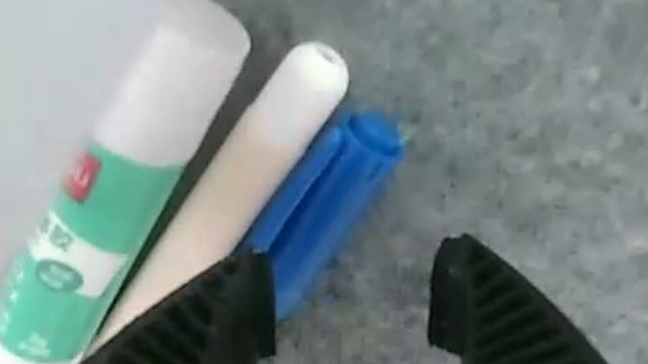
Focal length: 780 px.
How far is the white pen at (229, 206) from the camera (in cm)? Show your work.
Real span ≈ 1.2 cm
Edges: (197, 183), (252, 222)
Span in pixels = sqrt((252 - 197)^2 + (222 - 183)^2) = 67 px
Depth = focal length * real span / span in pixels = 780 * 1.2 / 67 = 14.0 cm
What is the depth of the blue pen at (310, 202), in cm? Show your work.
Real span ≈ 1.4 cm
Edges: (284, 183), (348, 230)
Span in pixels = sqrt((348 - 284)^2 + (230 - 183)^2) = 79 px
Depth = focal length * real span / span in pixels = 780 * 1.4 / 79 = 13.8 cm
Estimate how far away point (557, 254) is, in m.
0.138
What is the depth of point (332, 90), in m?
0.123
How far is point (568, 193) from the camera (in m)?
0.132
